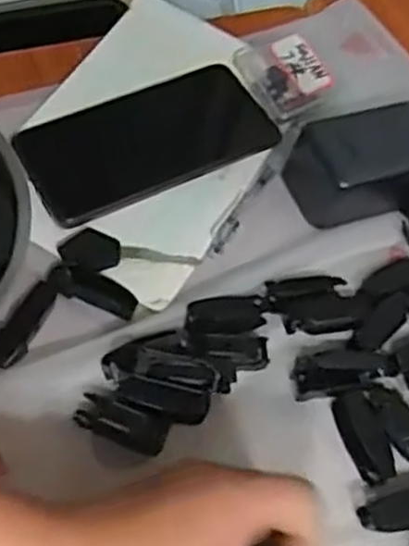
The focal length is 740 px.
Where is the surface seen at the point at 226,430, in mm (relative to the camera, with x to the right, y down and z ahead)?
(11, 86, 406)

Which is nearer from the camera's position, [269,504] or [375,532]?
[269,504]

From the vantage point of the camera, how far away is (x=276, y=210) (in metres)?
0.480

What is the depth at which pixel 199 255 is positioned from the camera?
1.486ft

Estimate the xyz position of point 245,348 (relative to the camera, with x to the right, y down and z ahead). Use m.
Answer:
(0.022, 0.042, 0.417)

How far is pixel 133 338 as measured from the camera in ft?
1.343

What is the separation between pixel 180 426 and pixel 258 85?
251 millimetres

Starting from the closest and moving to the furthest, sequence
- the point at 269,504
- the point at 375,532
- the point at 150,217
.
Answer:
the point at 269,504, the point at 375,532, the point at 150,217

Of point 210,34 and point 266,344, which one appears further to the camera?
point 210,34

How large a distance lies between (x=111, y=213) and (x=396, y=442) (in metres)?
0.209

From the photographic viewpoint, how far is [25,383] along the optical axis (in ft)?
1.255

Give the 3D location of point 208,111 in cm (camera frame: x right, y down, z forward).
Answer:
(0.2, -10.9, 50.2)

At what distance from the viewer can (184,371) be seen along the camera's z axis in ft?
1.304

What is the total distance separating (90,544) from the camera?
28.2 cm

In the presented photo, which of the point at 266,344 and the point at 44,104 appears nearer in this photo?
the point at 266,344

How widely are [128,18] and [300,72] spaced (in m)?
0.129

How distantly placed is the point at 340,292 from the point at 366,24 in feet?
0.755

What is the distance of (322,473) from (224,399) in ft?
0.213

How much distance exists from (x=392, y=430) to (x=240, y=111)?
0.229 m

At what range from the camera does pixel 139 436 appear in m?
0.387

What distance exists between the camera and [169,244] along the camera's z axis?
17.71 inches

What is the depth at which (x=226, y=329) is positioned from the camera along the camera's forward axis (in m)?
0.418

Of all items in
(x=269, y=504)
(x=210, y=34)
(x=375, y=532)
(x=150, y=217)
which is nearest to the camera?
(x=269, y=504)
